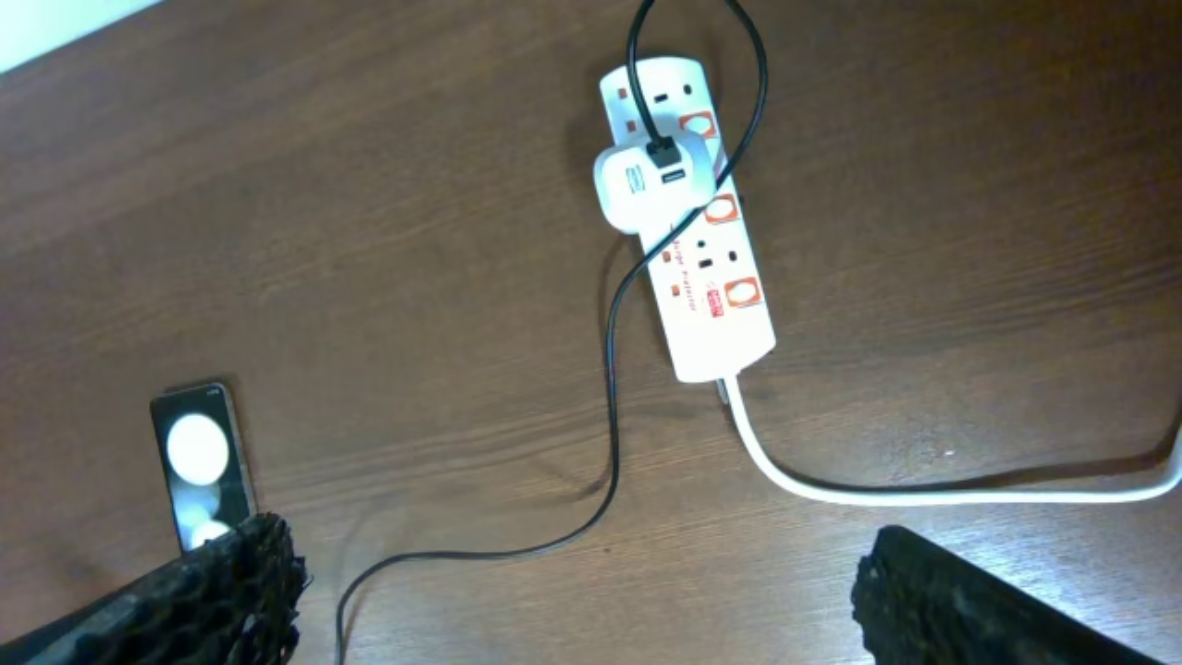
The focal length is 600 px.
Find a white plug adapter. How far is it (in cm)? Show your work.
Pixel: (651, 194)
Opposite edges: (599, 192), (712, 164)
Size in pixels = √((712 - 599)² + (192 - 164)²) = 116 px
Real size ≈ 6.8 cm
Depth = focal length · real size / size in pixels = 600 · 6.8 / 116 = 35.2 cm
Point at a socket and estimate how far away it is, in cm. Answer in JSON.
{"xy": [708, 285], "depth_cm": 37.7}
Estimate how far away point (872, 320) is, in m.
0.385
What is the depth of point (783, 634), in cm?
39.8
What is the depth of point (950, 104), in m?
0.376
